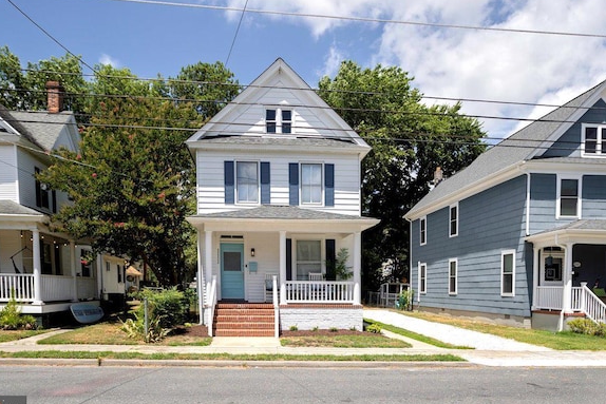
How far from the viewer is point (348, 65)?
94.4ft

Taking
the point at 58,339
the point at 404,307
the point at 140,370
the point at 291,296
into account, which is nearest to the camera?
the point at 140,370

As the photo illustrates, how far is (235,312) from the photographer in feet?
41.2

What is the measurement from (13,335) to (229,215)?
7262 mm

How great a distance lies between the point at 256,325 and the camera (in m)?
12.0

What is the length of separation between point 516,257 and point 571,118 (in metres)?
5.87

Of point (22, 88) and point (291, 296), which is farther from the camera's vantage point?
point (22, 88)

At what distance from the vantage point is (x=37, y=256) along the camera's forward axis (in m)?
13.0

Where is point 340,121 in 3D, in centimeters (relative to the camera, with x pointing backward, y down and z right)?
(-1473, -314, 145)

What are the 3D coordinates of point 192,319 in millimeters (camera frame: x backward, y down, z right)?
(-14031, 4354, -4114)

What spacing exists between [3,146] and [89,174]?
329 cm

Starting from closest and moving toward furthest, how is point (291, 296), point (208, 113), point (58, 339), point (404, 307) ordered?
point (58, 339)
point (291, 296)
point (404, 307)
point (208, 113)

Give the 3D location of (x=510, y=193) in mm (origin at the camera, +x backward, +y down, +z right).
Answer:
(-15524, -352, 8362)

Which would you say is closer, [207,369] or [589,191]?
[207,369]

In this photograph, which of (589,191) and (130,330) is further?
(589,191)

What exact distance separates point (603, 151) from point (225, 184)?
1471 centimetres

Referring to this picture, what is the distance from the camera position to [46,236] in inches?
619

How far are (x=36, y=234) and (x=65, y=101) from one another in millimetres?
17892

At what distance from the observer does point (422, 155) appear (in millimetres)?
31945

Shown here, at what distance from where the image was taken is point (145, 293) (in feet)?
36.4

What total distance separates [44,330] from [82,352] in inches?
206

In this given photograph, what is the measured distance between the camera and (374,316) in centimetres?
1804

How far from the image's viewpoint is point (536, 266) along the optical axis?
14465mm
